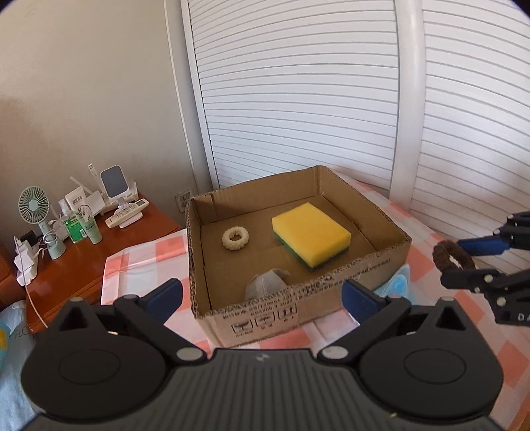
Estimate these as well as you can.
### Would placing the cream scrunchie require more free space than placing the yellow sponge?
No

### Pushing the pale blue soft toy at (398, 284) from its left side in the image, would it travel toward the edge or the middle of the photo?
The edge

### Would it be incorrect to say the cream scrunchie sits farther from the lens than the pale blue soft toy?
No

### Two boxes are each made to snugly fit one item, the yellow sponge or the cream scrunchie. Which box is made for the yellow sponge, the smaller box or the bigger box?
The bigger box

### If the left half of the photo were blacked out, could you still see the pale blue soft toy?
Yes

### To swap the places of the yellow sponge and the cream scrunchie, which way in the image must the cream scrunchie move, right or left?
Right

